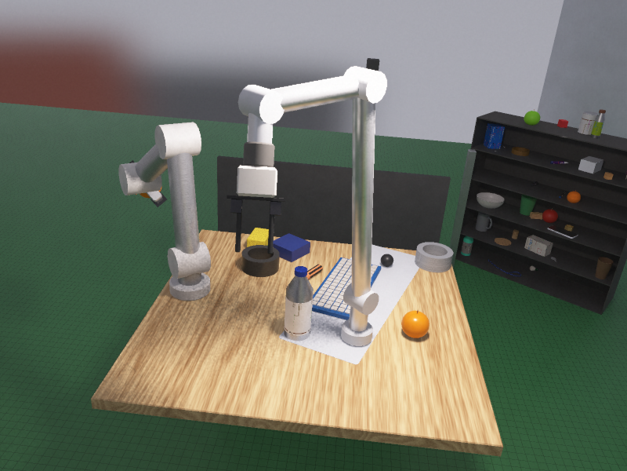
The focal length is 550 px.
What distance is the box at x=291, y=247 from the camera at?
1.68 meters

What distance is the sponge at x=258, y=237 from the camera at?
1.73 meters

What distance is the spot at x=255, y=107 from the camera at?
0.96 meters

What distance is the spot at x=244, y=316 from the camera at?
1.41 meters

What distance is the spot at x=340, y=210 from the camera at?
2.05 meters

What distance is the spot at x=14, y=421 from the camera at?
2.04 meters

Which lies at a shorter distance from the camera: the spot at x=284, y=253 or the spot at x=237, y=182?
the spot at x=237, y=182

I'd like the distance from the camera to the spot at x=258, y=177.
0.97 meters

